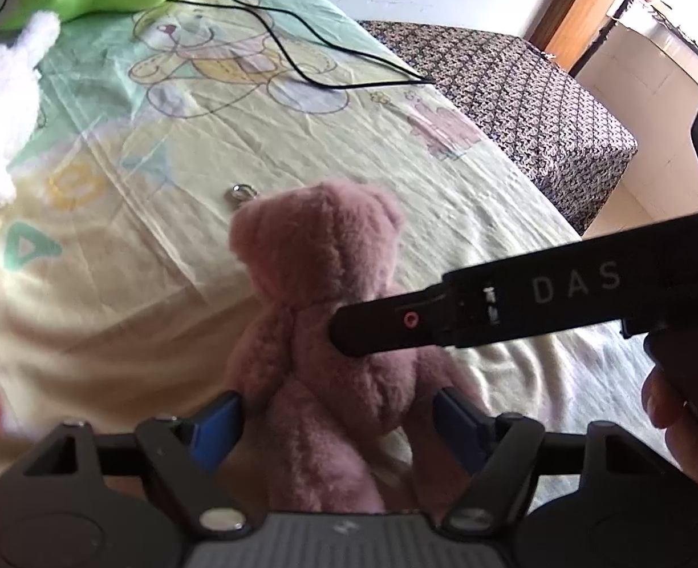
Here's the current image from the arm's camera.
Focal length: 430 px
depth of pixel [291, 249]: 6.1 in.
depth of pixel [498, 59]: 32.7 in.
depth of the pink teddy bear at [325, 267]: 6.0 in.
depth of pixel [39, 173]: 7.8 in.
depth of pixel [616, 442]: 3.1 in.
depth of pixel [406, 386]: 5.9 in.
